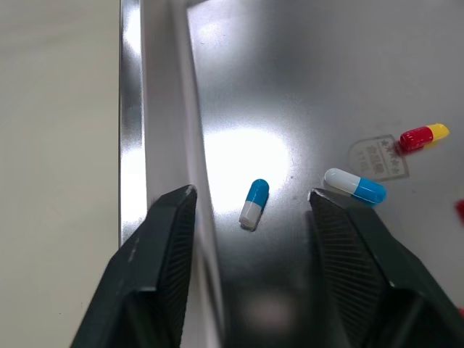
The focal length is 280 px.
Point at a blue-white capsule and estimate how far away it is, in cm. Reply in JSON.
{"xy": [361, 188], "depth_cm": 10.6}
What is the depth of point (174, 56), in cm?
14.3
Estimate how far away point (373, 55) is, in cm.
13.6
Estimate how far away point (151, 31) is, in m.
0.13
